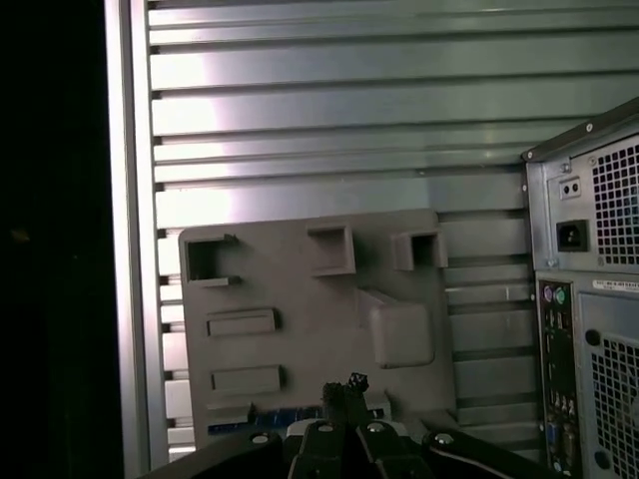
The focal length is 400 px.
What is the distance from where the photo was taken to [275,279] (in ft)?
1.069

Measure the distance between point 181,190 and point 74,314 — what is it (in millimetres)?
989

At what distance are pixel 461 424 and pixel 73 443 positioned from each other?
1.171 metres

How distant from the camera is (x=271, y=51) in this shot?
0.339 metres

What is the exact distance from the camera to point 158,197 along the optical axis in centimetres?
33.4

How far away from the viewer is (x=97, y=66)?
3.686 ft

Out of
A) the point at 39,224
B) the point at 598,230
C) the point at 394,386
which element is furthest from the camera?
the point at 39,224

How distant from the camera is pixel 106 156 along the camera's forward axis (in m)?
1.116

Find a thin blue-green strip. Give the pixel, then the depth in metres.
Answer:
(286, 416), 0.313 metres

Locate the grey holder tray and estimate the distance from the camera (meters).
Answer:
(301, 300), 0.326 meters

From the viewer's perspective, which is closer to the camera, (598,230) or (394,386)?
(598,230)

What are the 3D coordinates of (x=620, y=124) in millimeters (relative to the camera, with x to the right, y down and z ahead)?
(183, -73, 236)

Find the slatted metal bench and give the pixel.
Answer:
[329, 131]

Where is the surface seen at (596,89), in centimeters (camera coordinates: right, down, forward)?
(24.5, -13.7, 34.4)

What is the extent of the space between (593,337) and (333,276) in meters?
0.186

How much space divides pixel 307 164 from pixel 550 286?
0.719 ft

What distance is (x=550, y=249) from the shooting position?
1.057ft

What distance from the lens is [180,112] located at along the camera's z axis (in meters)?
0.337

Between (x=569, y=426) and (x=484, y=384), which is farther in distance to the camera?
(x=484, y=384)

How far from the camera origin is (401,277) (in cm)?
32.9
